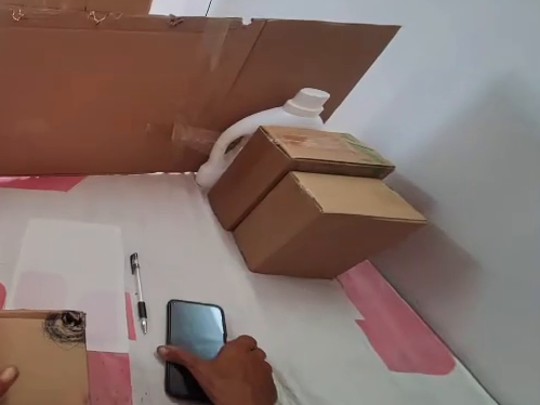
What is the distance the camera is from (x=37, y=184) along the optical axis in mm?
617

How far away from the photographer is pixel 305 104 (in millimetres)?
730

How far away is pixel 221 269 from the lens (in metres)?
0.653

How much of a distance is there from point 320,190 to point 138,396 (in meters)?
0.432

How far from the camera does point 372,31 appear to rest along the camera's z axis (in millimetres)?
718

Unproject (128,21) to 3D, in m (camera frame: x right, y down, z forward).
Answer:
(-0.172, -0.351, 0.476)

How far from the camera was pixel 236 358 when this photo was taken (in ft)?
1.561

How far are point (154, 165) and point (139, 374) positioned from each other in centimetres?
52.2

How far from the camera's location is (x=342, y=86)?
787mm

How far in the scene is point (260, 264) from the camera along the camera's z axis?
0.677 m

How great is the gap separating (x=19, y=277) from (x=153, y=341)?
0.733 ft

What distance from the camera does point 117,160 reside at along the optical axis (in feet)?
2.329

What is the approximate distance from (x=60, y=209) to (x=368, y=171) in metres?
0.506

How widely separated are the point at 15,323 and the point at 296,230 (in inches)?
16.83

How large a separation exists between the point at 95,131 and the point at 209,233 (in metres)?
0.335

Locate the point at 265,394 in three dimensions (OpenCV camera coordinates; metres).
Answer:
(-0.008, 0.266, 0.443)

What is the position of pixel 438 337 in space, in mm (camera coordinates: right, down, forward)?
(215, 265, 766)

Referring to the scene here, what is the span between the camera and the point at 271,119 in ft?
2.403
